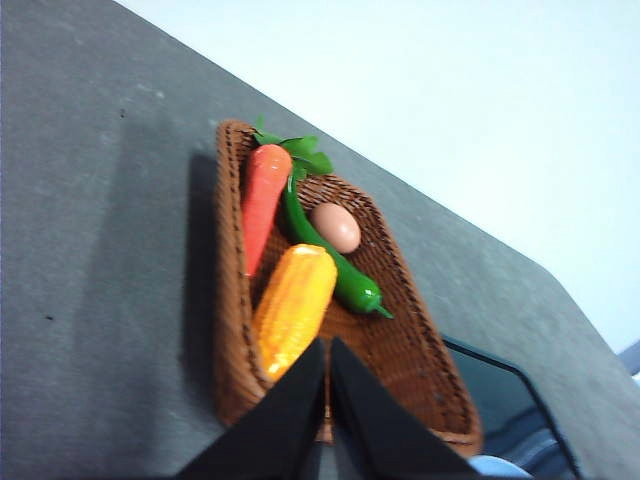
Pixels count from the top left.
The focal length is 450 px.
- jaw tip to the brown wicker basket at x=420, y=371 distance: 0.251 m
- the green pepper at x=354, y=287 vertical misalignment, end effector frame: Down: 0.103 m
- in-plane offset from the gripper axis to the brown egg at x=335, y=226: Right: 0.007 m and down: 0.071 m
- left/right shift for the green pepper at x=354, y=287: Right: 0.022 m
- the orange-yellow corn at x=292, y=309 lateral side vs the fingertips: Left
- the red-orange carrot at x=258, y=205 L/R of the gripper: Left
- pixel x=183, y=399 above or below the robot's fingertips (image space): Below
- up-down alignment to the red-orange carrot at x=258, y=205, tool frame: Down: 0.030 m
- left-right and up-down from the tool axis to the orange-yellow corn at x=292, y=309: Left: 0.023 m and down: 0.068 m
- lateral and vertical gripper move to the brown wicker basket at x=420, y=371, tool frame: Right: 0.071 m and down: 0.148 m
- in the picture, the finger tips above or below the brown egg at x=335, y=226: Below
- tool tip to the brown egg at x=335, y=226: 0.323 m
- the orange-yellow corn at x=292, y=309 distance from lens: 0.282 m
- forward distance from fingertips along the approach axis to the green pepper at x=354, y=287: 0.246 m
